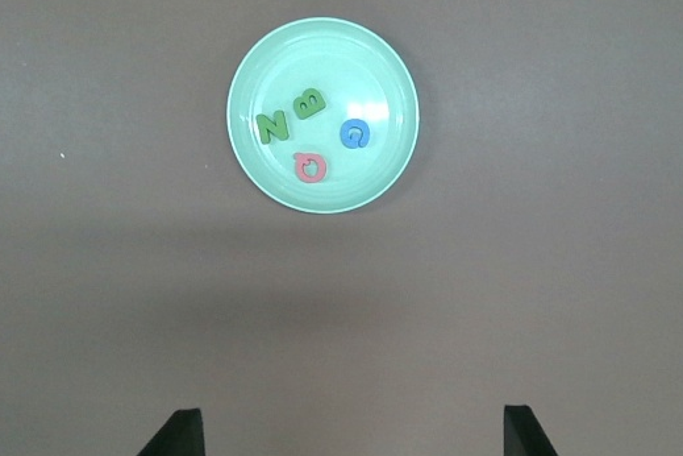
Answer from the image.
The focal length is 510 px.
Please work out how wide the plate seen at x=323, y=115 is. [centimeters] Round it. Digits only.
20
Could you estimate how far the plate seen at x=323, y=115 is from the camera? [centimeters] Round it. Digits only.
54
